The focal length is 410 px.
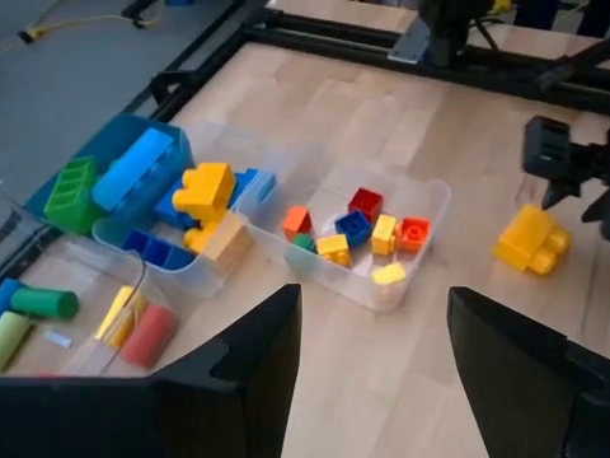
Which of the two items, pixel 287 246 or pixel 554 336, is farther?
pixel 287 246

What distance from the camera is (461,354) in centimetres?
9.2

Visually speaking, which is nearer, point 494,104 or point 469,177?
point 469,177

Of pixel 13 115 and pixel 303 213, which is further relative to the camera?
pixel 13 115

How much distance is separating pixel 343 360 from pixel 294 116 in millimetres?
381

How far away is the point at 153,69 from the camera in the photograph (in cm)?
230.0

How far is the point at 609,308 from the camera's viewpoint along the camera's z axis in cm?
39.7

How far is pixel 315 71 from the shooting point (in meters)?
0.689

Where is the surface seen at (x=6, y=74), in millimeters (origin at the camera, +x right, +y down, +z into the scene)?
(-1731, -898, 2479)

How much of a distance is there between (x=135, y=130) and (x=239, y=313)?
1.055 feet

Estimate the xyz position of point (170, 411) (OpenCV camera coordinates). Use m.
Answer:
(-0.013, 0.017, 0.039)

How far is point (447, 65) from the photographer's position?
0.620m

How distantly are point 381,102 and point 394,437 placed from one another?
0.461 meters

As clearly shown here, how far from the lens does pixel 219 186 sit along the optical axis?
48.5cm

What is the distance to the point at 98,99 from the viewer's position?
7.234ft

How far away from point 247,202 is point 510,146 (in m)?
0.354

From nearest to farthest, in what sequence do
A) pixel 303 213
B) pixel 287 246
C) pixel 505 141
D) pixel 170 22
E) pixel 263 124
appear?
pixel 287 246
pixel 303 213
pixel 505 141
pixel 263 124
pixel 170 22

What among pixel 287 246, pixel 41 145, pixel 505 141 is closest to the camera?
pixel 287 246

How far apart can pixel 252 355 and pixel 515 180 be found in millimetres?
523

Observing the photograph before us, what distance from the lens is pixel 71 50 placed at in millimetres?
2543

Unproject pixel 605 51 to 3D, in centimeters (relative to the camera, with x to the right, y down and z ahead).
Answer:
(37.4, -22.1, 48.8)

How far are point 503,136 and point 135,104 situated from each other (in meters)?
2.006

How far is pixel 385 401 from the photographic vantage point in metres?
0.384
